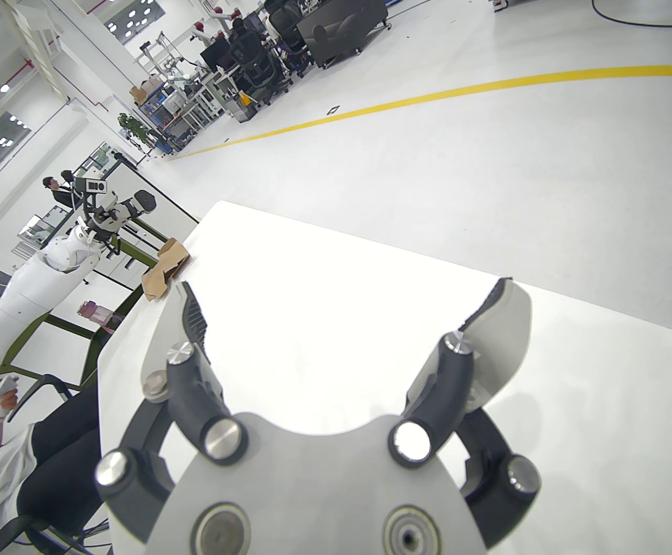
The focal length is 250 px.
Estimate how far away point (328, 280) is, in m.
0.366
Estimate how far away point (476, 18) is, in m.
1.978
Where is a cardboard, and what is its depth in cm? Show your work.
Position in the image: (174, 255)
Edges: (145, 296), (181, 243)
Apparent size = sqrt((181 - 145)^2 + (296 - 243)^2) = 64 px
Actual size ≈ 16.7 cm
Depth = focal length * actual size / apparent size = 250 * 16.7 / 64 = 65.2 cm
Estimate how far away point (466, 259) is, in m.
0.923
